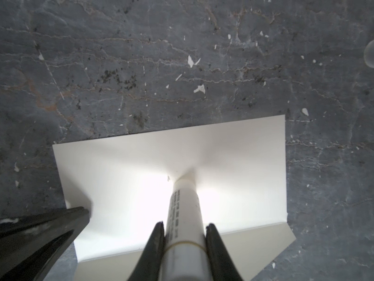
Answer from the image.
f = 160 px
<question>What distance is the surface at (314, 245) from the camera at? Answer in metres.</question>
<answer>0.180 metres</answer>
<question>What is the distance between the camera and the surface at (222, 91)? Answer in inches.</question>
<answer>5.9 inches</answer>
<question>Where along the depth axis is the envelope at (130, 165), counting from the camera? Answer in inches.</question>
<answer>5.9 inches</answer>
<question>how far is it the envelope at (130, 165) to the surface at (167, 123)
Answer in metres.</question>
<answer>0.050 metres</answer>
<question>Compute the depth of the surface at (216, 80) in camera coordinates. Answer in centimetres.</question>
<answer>14.9 centimetres</answer>
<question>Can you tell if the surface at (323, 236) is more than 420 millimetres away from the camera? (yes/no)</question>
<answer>no</answer>
